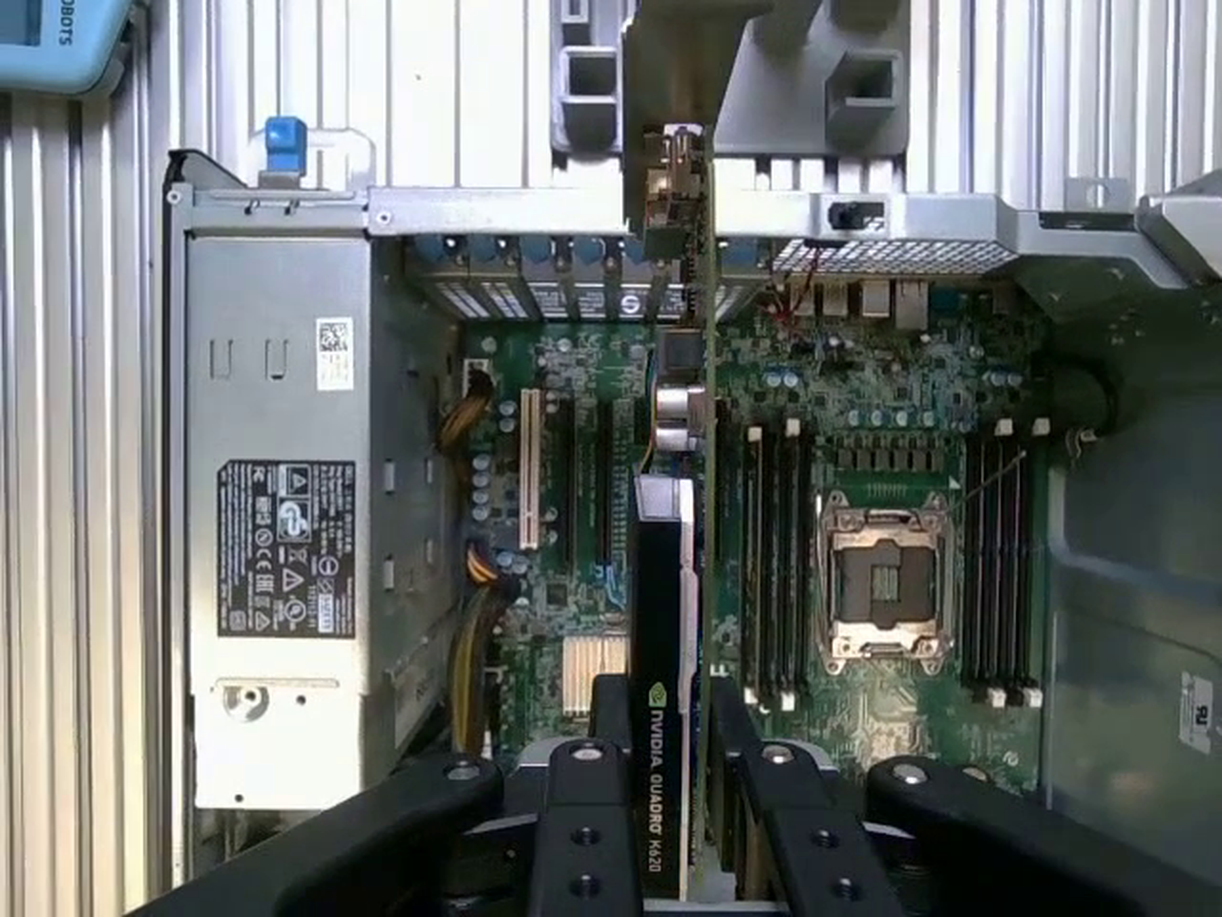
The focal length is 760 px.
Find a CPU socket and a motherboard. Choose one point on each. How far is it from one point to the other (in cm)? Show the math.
CPU socket: at (884, 558), depth: about 41.5 cm
Motherboard: at (881, 457), depth: about 41.0 cm
Difference in the image plane: about 5.6 cm
Depth difference = 41.5 - 41.0 = 0.5 cm
Distance = sqrt(difference in the image plane^2 + depth difference^2) = sqrt(5.6^2 + 0.5^2) = 5.6 cm
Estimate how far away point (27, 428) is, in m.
0.43
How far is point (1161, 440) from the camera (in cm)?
33.4
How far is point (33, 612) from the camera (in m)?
0.43
